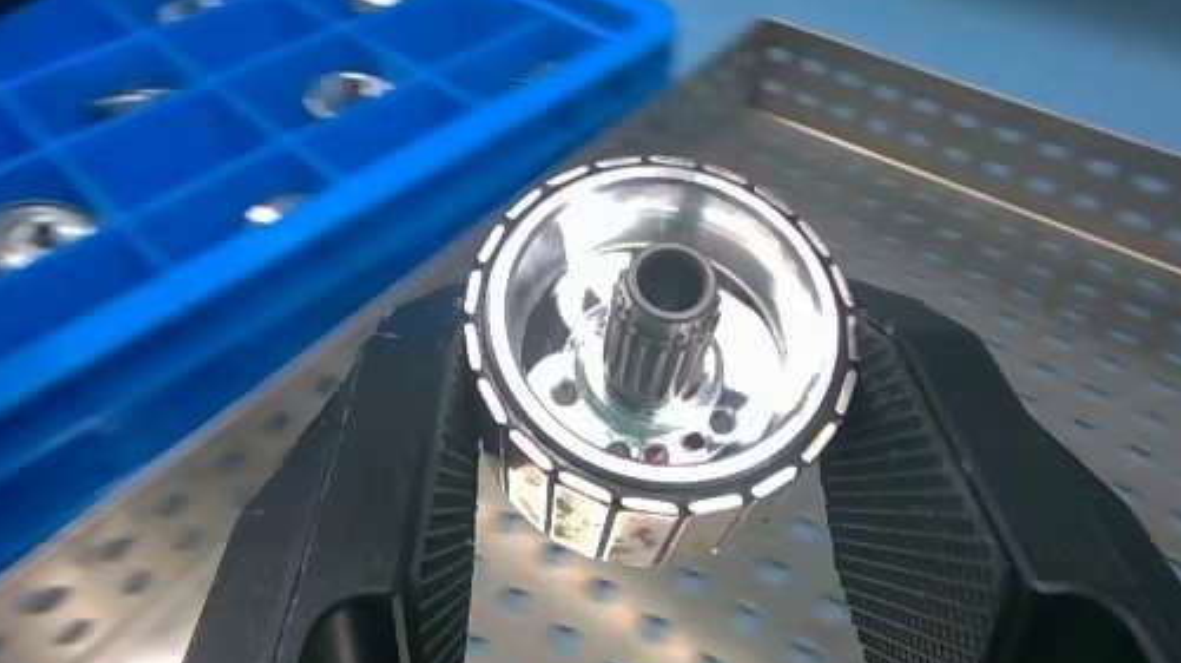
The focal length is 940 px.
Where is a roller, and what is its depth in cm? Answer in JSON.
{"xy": [656, 343], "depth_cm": 7.8}
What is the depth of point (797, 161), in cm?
36.8
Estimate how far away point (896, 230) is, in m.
0.34
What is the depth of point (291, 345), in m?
0.27
